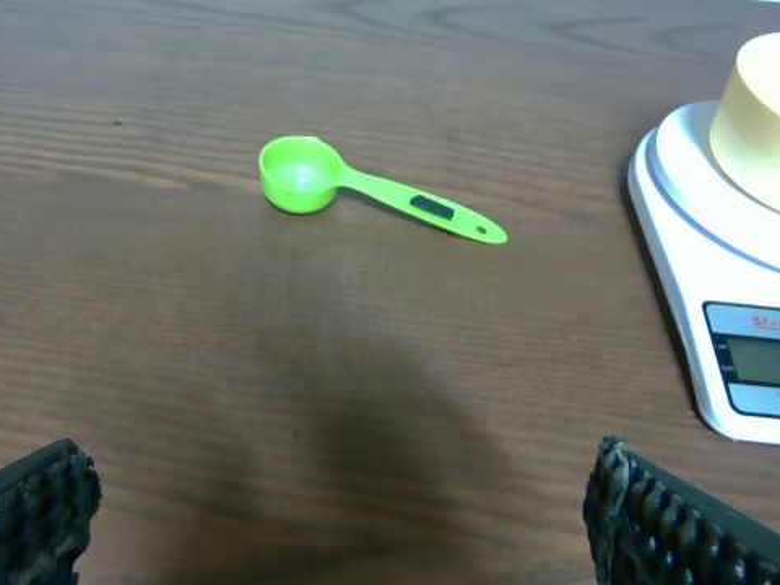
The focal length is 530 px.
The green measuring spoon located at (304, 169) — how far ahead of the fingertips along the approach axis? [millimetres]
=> Roughly 217 mm.
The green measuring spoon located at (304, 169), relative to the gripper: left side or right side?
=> From what I can see, left.
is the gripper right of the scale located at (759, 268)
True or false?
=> False.
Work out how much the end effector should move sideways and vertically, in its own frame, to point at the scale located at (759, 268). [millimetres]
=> Shift 205 mm right and 31 mm down.
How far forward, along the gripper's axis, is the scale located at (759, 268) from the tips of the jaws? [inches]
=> Estimated 6.6 in.
